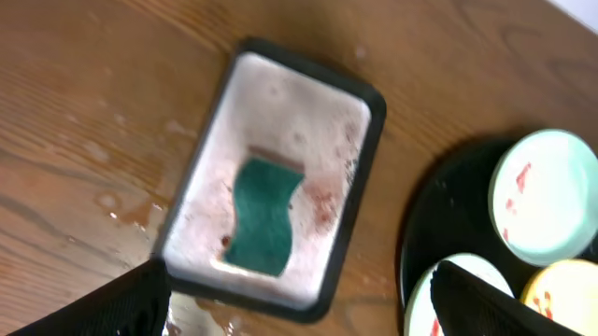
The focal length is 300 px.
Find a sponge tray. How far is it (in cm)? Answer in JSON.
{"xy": [279, 103], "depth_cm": 34.8}
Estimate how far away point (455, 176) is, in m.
0.407
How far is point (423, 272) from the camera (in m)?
0.383
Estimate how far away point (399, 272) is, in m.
0.383
